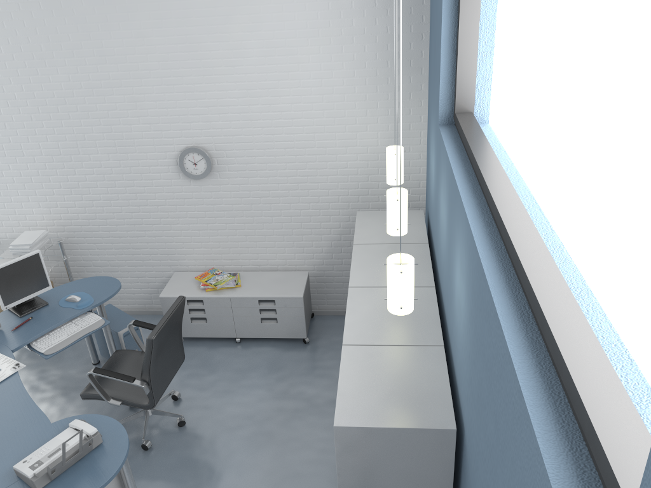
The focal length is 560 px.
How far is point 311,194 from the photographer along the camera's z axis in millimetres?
4715

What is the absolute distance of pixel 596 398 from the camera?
118 centimetres

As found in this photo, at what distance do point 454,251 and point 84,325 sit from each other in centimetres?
275

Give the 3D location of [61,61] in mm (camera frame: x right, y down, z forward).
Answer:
(-2055, -1426, 4397)

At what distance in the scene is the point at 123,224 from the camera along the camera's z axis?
5.02 metres

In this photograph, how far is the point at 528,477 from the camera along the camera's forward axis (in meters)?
1.29

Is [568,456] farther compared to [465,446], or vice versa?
[465,446]

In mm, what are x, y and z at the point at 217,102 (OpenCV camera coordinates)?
(-852, -1112, 4432)

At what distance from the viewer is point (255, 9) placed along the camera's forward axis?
4.09 meters

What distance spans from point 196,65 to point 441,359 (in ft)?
9.59

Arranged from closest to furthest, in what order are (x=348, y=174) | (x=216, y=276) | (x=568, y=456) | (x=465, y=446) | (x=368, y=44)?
(x=568, y=456) < (x=465, y=446) < (x=368, y=44) < (x=348, y=174) < (x=216, y=276)

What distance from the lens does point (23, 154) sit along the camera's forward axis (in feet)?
15.7

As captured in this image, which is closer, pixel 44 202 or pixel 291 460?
pixel 291 460

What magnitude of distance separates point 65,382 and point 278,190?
2.33 m

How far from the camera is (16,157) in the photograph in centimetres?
481

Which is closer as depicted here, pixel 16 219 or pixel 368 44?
pixel 368 44

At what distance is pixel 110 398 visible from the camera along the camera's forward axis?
3.74 meters

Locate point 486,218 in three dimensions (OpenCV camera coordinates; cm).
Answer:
(63, -10, 221)

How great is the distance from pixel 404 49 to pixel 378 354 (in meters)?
2.37

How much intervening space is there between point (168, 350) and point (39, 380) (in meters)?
1.57

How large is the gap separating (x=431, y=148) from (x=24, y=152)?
11.2 feet

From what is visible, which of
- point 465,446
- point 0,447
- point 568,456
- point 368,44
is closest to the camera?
point 568,456

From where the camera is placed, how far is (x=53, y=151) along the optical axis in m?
4.75
